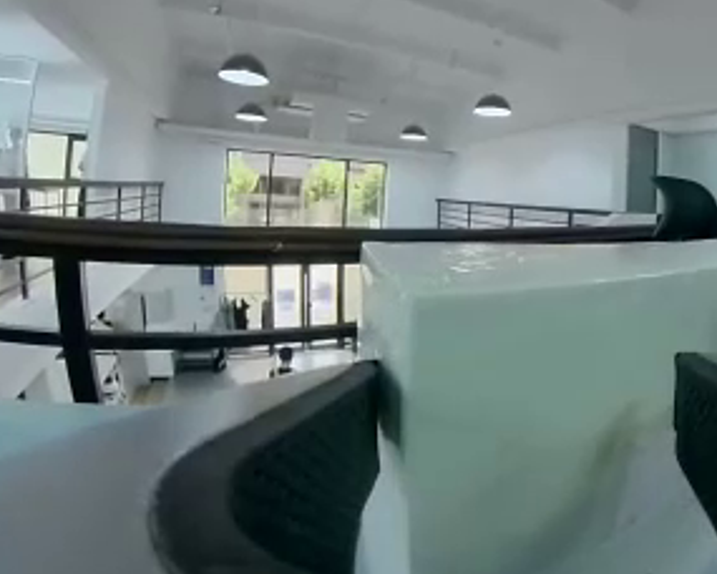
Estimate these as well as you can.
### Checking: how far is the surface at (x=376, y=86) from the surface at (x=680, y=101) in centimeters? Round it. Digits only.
528

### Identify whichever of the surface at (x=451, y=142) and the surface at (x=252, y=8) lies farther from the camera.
surface at (x=451, y=142)

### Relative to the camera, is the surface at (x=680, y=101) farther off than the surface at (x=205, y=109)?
no

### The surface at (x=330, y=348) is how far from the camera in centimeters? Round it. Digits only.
912

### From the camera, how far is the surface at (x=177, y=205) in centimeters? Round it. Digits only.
685

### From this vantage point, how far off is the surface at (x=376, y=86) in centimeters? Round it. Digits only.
653

